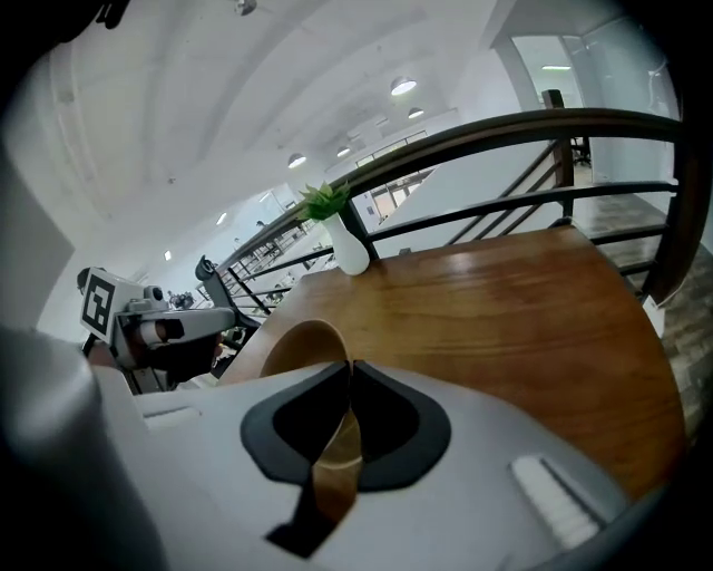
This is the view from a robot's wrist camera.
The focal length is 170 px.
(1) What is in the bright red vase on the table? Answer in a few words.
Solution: The vase is white; a green plant.
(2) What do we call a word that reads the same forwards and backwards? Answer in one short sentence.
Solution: Such a word is called a palindrome.
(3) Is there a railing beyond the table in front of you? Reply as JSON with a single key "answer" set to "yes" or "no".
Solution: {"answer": "yes"}
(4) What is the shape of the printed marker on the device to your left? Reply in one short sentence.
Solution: The printed marker is roughly square.
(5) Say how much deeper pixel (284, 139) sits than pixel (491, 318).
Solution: 3977 millimetres
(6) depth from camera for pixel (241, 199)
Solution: 4038 millimetres
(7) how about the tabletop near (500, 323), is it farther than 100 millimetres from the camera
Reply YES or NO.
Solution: YES
